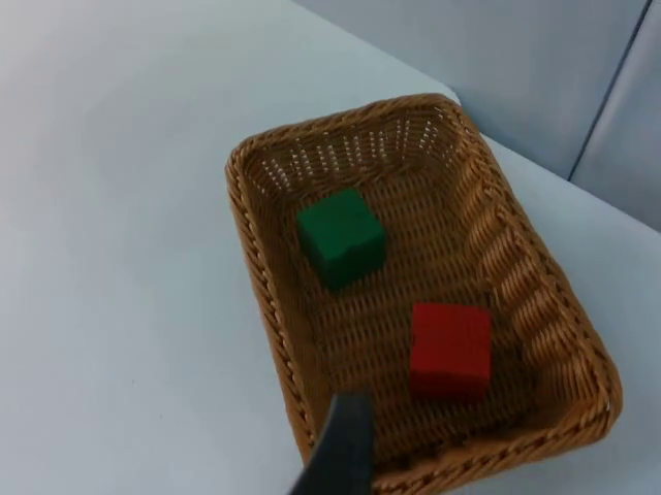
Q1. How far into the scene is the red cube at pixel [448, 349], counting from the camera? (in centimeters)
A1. Close to 39.6 cm.

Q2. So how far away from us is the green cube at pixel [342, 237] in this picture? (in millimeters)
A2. It's roughly 443 mm from the lens.

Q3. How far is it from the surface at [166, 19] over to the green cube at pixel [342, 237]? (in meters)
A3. Roughly 0.374 m.

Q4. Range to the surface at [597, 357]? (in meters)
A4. Somewhere near 0.386 m.

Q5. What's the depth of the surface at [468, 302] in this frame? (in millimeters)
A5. Maybe 470 mm.

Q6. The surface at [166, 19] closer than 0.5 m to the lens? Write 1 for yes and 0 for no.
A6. 0

